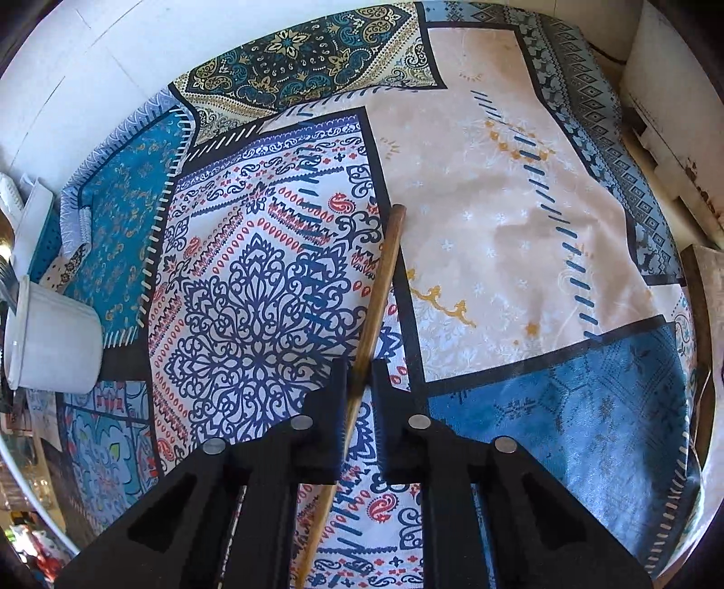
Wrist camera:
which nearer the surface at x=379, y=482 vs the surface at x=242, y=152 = the surface at x=379, y=482
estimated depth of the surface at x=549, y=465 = 9.5 cm
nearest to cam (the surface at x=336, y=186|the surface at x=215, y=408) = the surface at x=215, y=408
